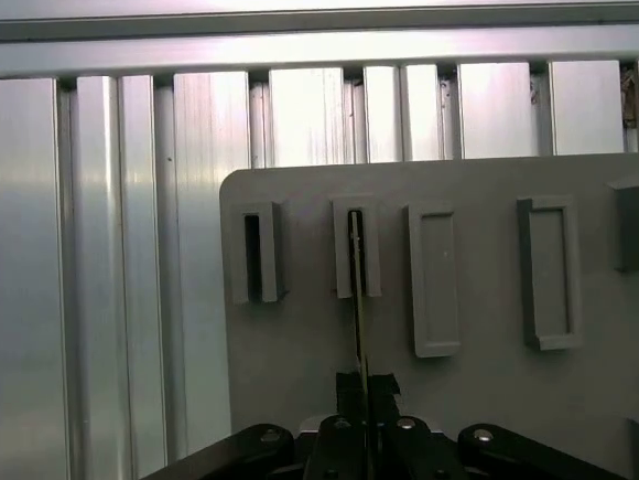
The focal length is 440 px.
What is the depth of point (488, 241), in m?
0.173
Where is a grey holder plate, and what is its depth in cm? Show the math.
Location: (544, 343)
Edge pixels: (455, 161), (455, 434)
Apparent size = 434 - 161 = 273 px
Real size ~ 10.9 cm
Depth = focal length * real size / apparent size = 440 * 10.9 / 273 = 17.6 cm
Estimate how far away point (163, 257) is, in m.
0.181
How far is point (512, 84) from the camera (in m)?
0.184
